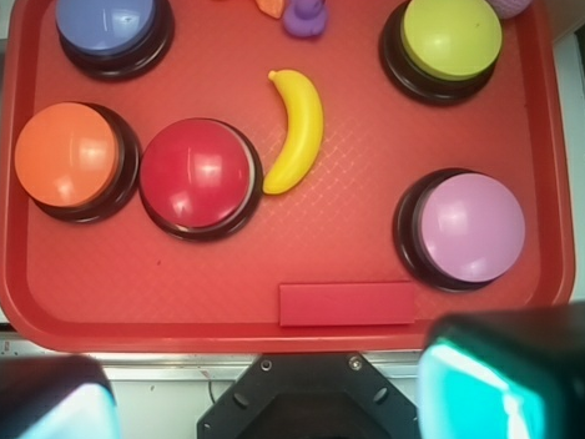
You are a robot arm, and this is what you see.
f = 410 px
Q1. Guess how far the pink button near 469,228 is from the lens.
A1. 0.262m

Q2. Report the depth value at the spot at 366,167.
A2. 0.302m

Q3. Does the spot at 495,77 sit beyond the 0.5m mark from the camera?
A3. No

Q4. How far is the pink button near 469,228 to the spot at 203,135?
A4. 0.179m

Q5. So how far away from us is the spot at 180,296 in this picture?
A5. 0.282m

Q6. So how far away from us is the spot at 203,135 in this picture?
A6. 0.263m

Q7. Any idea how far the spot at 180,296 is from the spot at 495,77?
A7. 0.287m

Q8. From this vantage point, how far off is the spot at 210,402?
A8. 0.278m

